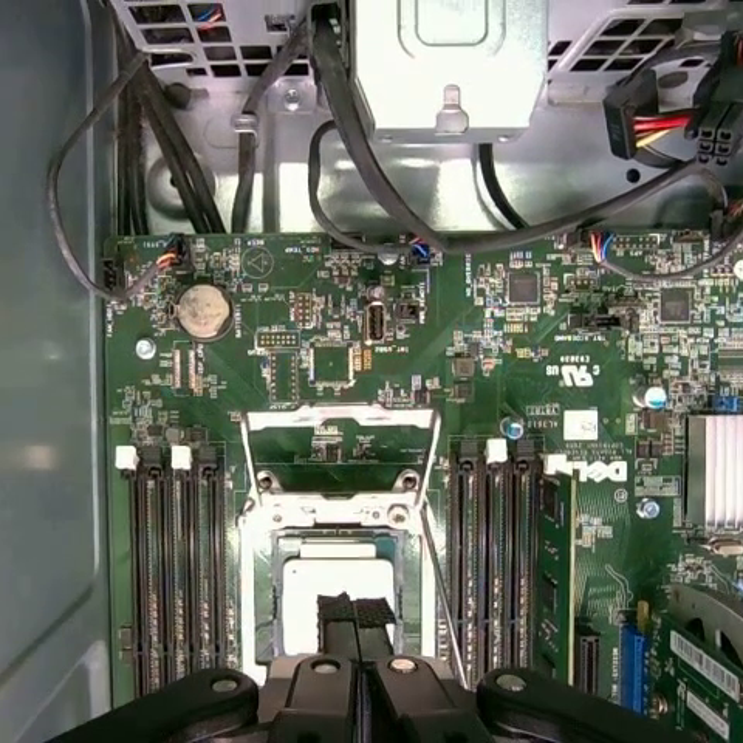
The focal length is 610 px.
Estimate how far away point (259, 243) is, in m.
0.24
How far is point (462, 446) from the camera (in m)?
0.22
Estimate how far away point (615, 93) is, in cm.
19.3
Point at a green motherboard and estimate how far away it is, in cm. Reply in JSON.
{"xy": [311, 390], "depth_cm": 23.8}
